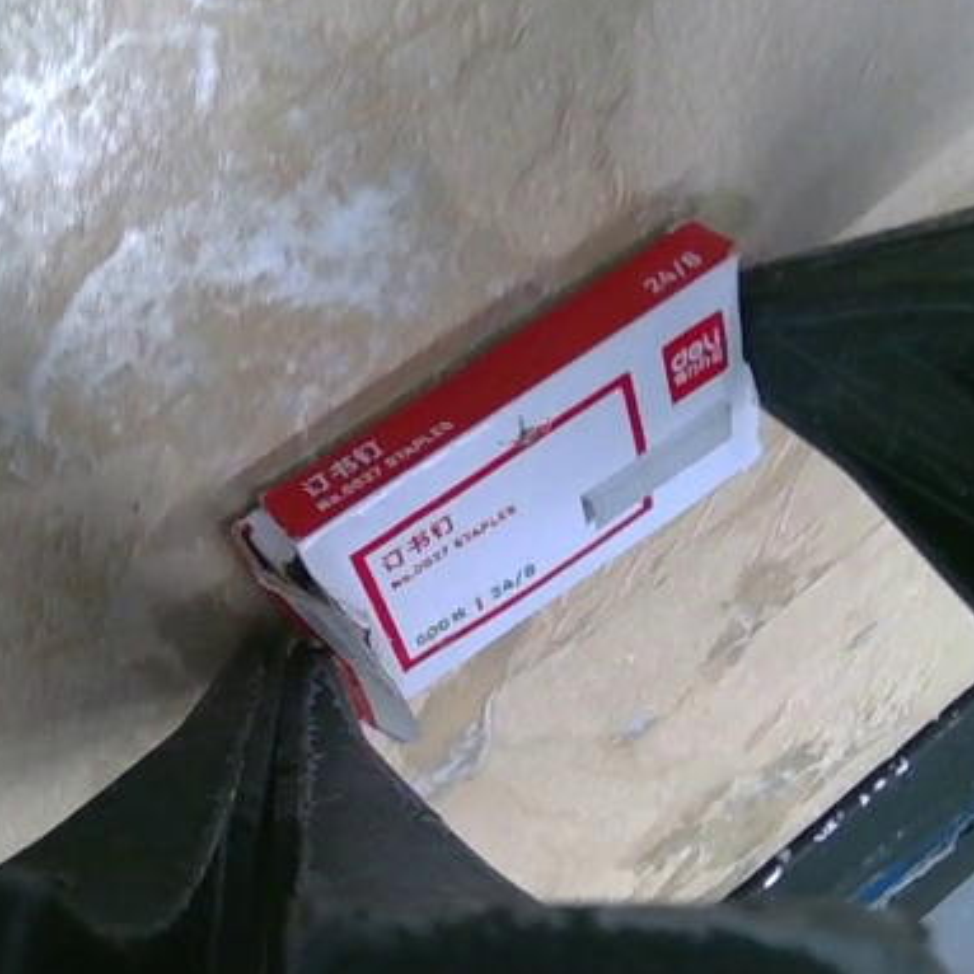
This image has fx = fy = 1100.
Q1. Report the longest visible dimension of the red-and-white box. [millimeters] Digits only.
A1. 69

Q2. Can you tell how far the red-and-white box is from the camera? [millimeters] Digits only.
A2. 135

